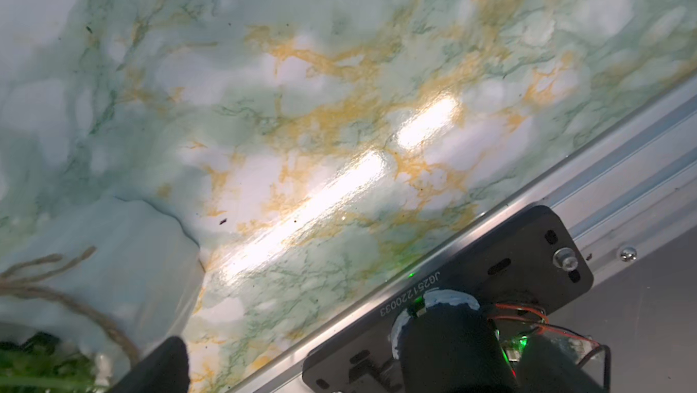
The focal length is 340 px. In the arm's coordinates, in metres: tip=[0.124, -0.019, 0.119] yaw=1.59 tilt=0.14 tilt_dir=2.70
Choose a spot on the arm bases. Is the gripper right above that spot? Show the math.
Arm bases: pixel (448, 371)
Spot straight below the gripper: (335, 182)
Error right in the picture ≈ 0.059 m
Error up in the picture ≈ -0.084 m
Picture right, in the arm's axes = (cos(yaw), sin(yaw)) = (cos(1.59), sin(1.59)) = (-0.019, 1.000)
Picture up, in the arm's axes = (-sin(yaw), cos(yaw)) = (-1.000, -0.019)
Move = error right × picture right + error up × picture up = 0.059 × (-0.019, 1.000) + (-0.084) × (-1.000, -0.019) = (0.083, 0.061) m
Goal = tip + move = (0.124, -0.019) + (0.083, 0.061) = (0.207, 0.042) m
Length of the move = √(0.083² + 0.061²) = 0.103 m
Lined up (within 0.02 m)? 0.103 ≥ 0.02, so no
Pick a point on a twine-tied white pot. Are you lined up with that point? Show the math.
Twine-tied white pot: pixel (88, 274)
Spot straight below the gripper: (335, 182)
Error right in the picture ≈ -0.108 m
Error up in the picture ≈ -0.014 m
Picture right, in the arm's axes = (cos(yaw), sin(yaw)) = (cos(1.59), sin(1.59)) = (-0.019, 1.000)
Picture up, in the arm's axes = (-sin(yaw), cos(yaw)) = (-1.000, -0.019)
Move = error right × picture right + error up × picture up = -0.108 × (-0.019, 1.000) + (-0.014) × (-1.000, -0.019) = (0.016, -0.108) m
Goal = tip + move = (0.124, -0.019) + (0.016, -0.108) = (0.140, -0.127) m
Length of the move = √(0.016² + (-0.108)²) = 0.109 m
Lined up (within 0.02 m)? 0.109 ≥ 0.02, so no
